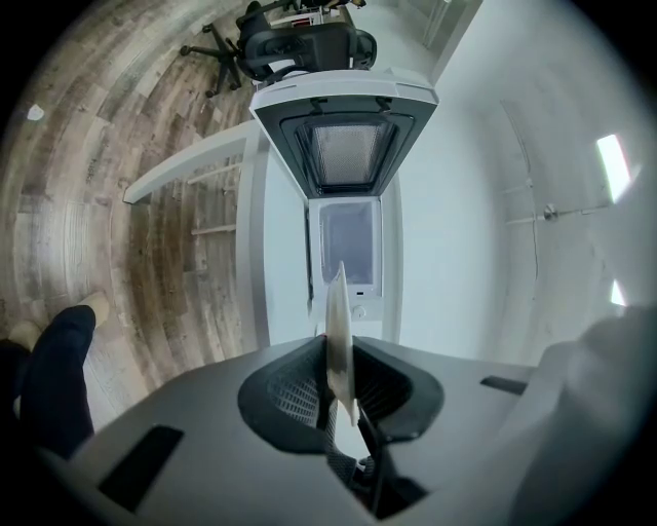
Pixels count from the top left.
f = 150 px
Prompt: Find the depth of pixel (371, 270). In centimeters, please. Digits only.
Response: 51.2

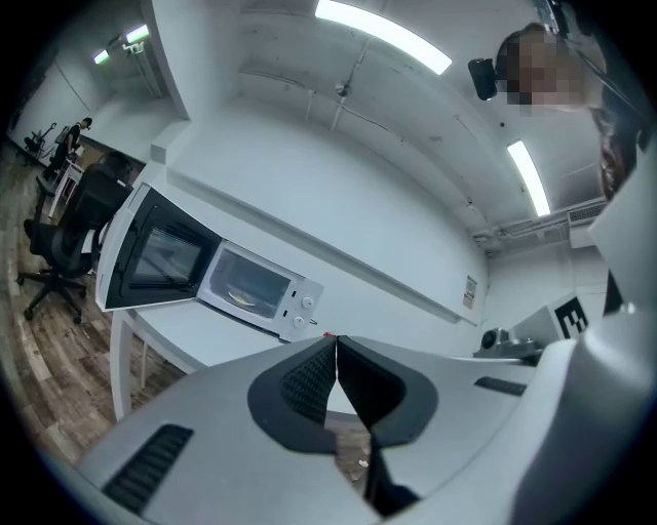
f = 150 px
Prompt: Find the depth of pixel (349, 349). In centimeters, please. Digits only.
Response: 9.0

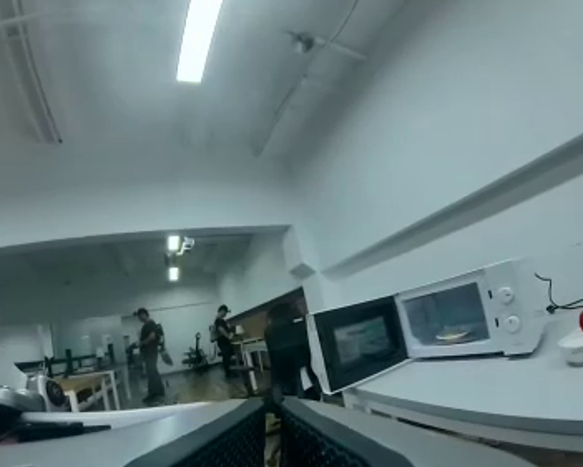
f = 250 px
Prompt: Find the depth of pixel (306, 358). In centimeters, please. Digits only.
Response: 164.5

